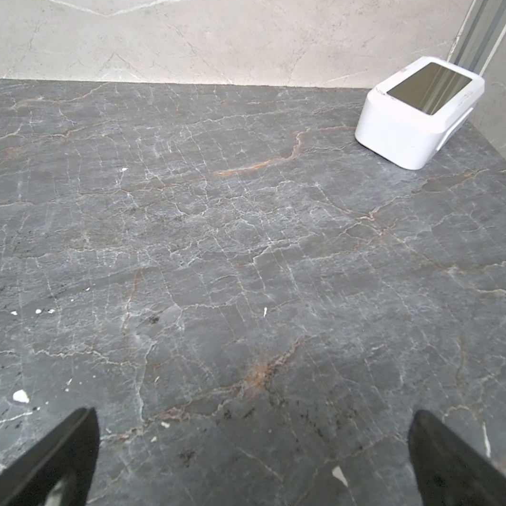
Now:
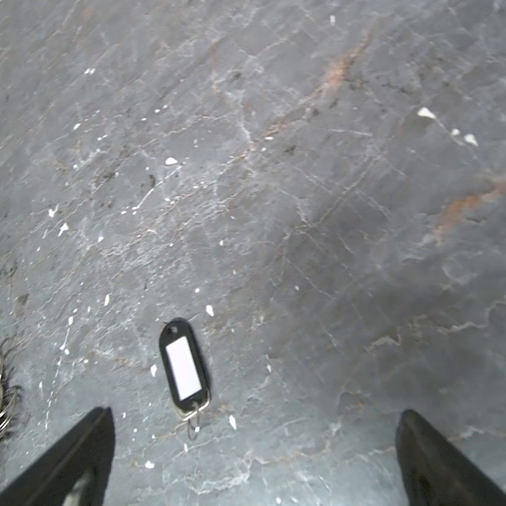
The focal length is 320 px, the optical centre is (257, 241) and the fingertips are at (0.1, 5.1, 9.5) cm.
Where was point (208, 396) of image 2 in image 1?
out of view
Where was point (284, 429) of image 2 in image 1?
out of view
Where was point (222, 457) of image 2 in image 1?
out of view
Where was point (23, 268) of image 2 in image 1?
out of view
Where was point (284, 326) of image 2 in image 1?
out of view
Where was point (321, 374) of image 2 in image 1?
out of view
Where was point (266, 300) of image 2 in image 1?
out of view
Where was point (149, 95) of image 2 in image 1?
[38, 286]
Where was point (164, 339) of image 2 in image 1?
out of view
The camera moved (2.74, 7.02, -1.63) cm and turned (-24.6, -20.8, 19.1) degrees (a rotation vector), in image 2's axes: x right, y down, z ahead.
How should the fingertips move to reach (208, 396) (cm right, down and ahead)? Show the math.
Match in image 1: out of view, so can't triangulate
Depth: about 17.6 cm
Right of the camera: about -2.7 cm
Down from the camera: about 8.0 cm
From the fingertips = (right, down, depth) - fingertips = (-2.7, 8.0, 17.6) - (0.1, 5.1, 9.5) = (-2.8, 2.9, 8.1) cm
Between the fingers? no
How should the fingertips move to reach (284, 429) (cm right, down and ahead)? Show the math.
Match in image 1: out of view, so can't triangulate
Depth: about 15.7 cm
Right of the camera: about 1.3 cm
Down from the camera: about 8.6 cm
From the fingertips = (right, down, depth) - fingertips = (1.3, 8.6, 15.7) - (0.1, 5.1, 9.5) = (1.2, 3.5, 6.2) cm
Between the fingers? no
